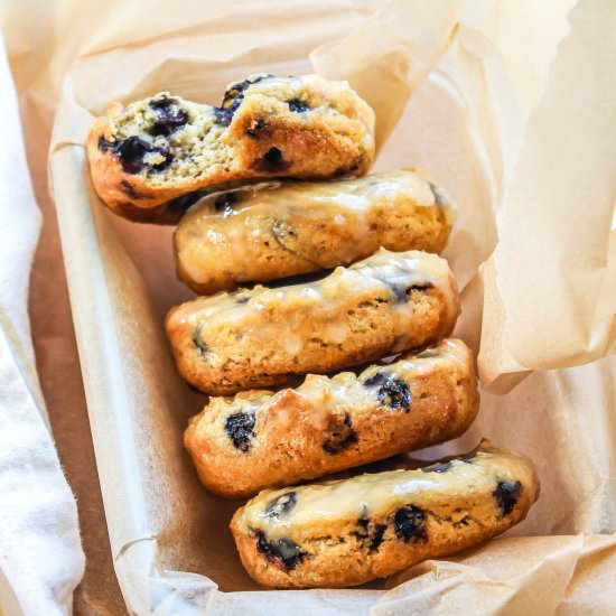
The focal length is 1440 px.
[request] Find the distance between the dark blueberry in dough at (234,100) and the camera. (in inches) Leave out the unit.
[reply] 15.5
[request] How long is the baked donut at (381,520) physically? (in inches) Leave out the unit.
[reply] 3.0
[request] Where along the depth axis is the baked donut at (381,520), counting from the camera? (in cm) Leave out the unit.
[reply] 35.2
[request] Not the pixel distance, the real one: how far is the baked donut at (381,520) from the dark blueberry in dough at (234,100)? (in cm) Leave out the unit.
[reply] 12.2
